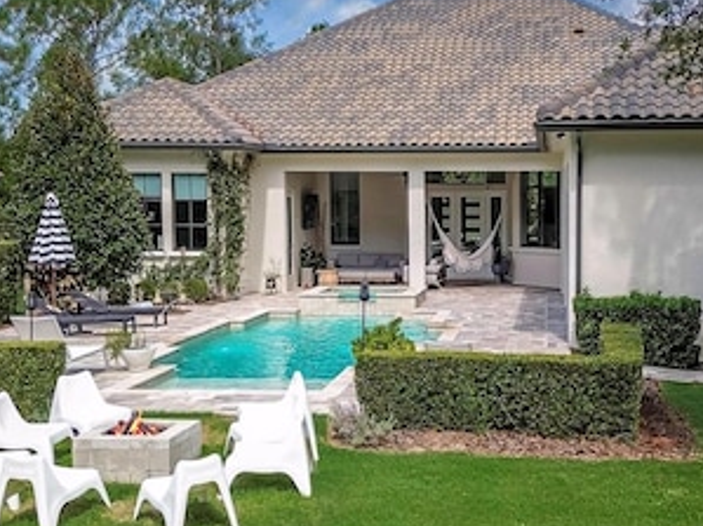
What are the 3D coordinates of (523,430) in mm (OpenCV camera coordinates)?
(1674, 1645, 9043)

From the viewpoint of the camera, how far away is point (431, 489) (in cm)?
753

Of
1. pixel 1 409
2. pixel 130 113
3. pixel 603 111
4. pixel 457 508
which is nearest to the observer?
pixel 457 508

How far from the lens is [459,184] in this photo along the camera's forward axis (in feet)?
83.7

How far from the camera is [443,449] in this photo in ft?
28.6

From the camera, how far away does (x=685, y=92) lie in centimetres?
1304

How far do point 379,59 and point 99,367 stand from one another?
1482 centimetres

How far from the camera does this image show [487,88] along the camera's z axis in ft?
77.9

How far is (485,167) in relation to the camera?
21855 mm

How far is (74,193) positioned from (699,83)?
12121mm

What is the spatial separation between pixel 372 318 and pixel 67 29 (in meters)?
25.3

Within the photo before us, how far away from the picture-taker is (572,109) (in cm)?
1311

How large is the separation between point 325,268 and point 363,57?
5.99 m

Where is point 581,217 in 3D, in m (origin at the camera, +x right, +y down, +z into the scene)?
(3.40, -0.68, 13.58)

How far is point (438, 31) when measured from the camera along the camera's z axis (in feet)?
88.0

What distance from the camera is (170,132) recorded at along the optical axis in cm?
2142

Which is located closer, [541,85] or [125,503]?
[125,503]

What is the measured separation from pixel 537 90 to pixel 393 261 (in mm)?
5868

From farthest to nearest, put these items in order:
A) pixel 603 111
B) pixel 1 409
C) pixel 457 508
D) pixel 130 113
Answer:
pixel 130 113 > pixel 603 111 > pixel 1 409 > pixel 457 508

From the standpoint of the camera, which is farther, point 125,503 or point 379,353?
point 379,353

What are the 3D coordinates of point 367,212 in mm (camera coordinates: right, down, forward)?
(509, -1415, 26684)

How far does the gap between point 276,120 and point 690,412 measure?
15.4 meters

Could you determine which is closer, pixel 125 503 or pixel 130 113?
pixel 125 503
